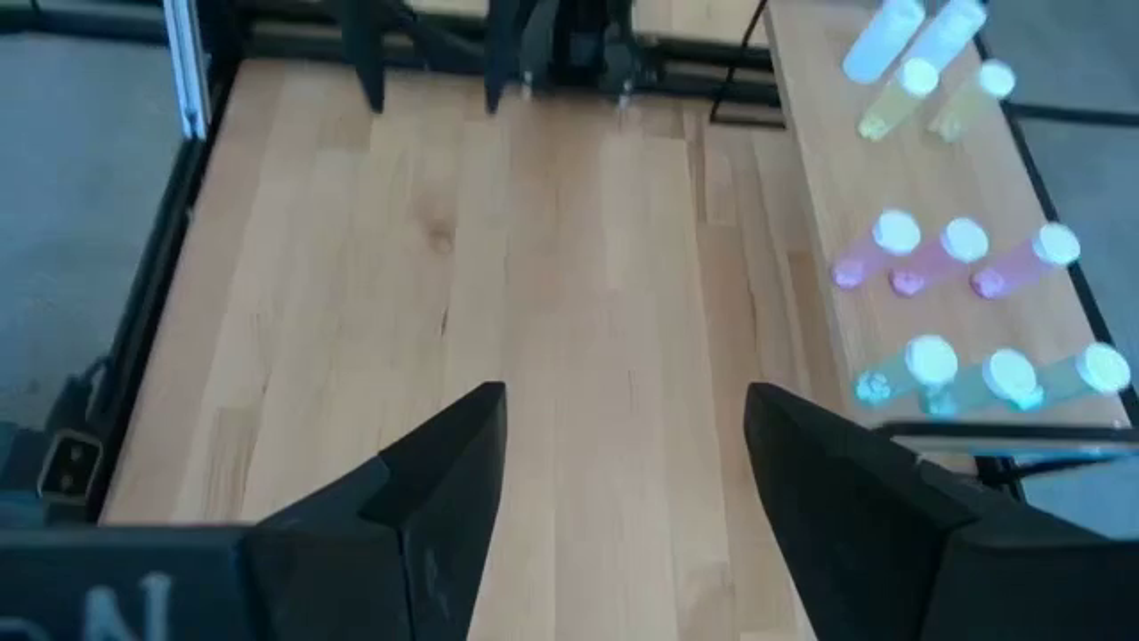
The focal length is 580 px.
Q1. Calling sorted(objects, key=lambda o: o.y) on pixel coordinates with y pointing down, which is last, the pink bottle at 1045,251 or the white cap at 931,357?
A1. the white cap

Q2. Hooking the white bottle at 944,38 and towing it rightward across the picture would take it which way, toward the centre or away from the centre?
A2. away from the centre

Q3. Looking at this photo's reflection in a mirror, which side of the picture is the white cap at 931,357 on, left or right?
A3. left

